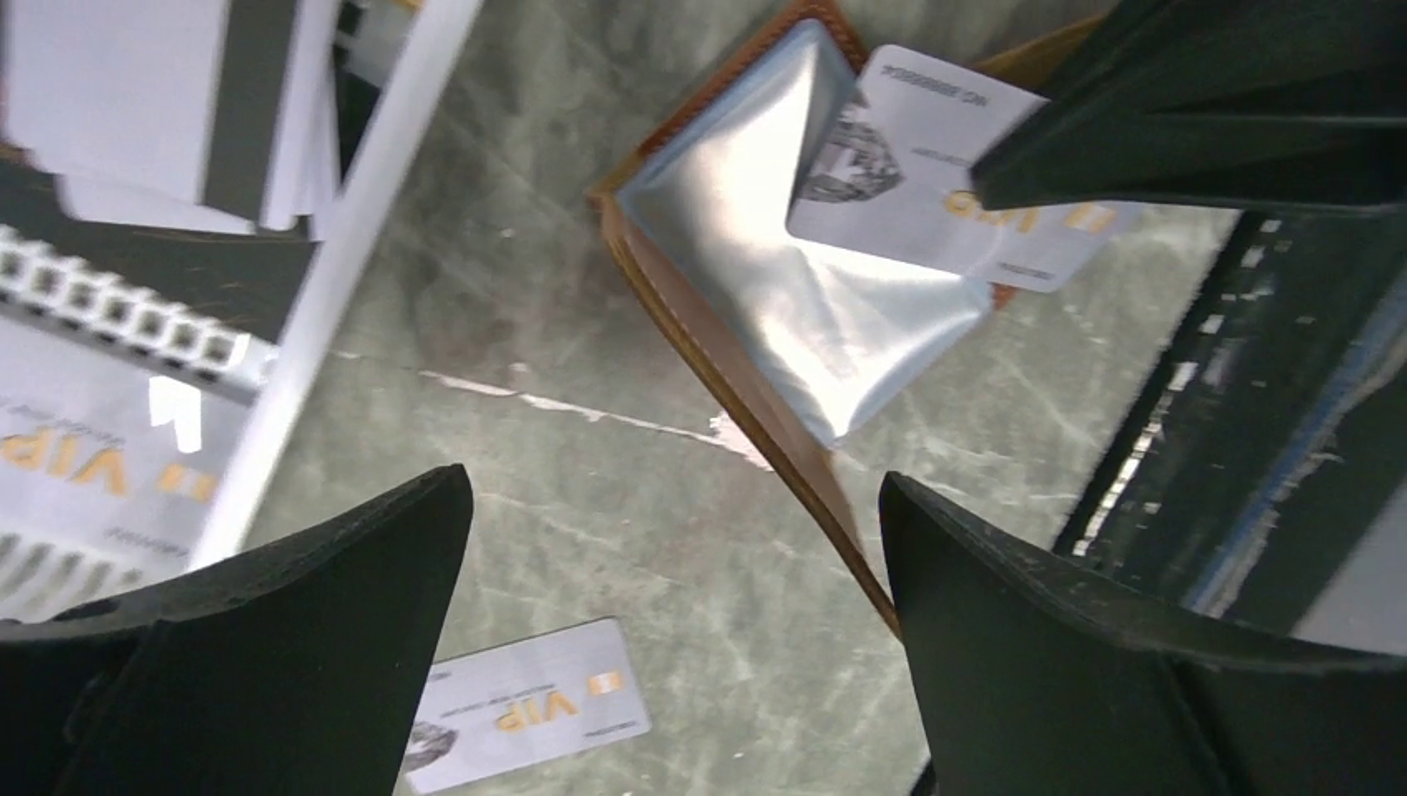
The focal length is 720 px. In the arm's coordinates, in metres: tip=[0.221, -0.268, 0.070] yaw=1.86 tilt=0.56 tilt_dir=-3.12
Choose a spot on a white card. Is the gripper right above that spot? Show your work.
White card: pixel (886, 203)
Going straight down, the gripper lands at: (646, 389)
Gap right in the image ≈ 0.060 m
Gap up in the image ≈ 0.053 m
Image right, in the arm's axes = (cos(yaw), sin(yaw)) = (cos(1.86), sin(1.86)) = (-0.285, 0.958)
Image up, in the arm's axes = (-sin(yaw), cos(yaw)) = (-0.958, -0.285)
Move = gap right × image right + gap up × image up = 0.060 × (-0.285, 0.958) + 0.053 × (-0.958, -0.285) = (-0.068, 0.042) m
New position = tip + move = (0.221, -0.268) + (-0.068, 0.042) = (0.153, -0.226) m
Length of the move = √((-0.068)² + 0.042²) = 0.080 m
Lined up (within 0.02 m)? 0.080 ≥ 0.02, so no
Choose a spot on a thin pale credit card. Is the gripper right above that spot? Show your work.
Thin pale credit card: pixel (535, 700)
Going straight down, the gripper lands at: (646, 389)
Gap right in the image ≈ -0.040 m
Gap up in the image ≈ -0.112 m
Image right, in the arm's axes = (cos(yaw), sin(yaw)) = (cos(1.86), sin(1.86)) = (-0.285, 0.958)
Image up, in the arm's axes = (-sin(yaw), cos(yaw)) = (-0.958, -0.285)
Move = gap right × image right + gap up × image up = -0.040 × (-0.285, 0.958) + (-0.112) × (-0.958, -0.285) = (0.119, -0.006) m
New position = tip + move = (0.221, -0.268) + (0.119, -0.006) = (0.340, -0.274) m
Length of the move = √(0.119² + (-0.006)²) = 0.119 m
Lined up (within 0.02 m)? 0.119 ≥ 0.02, so no
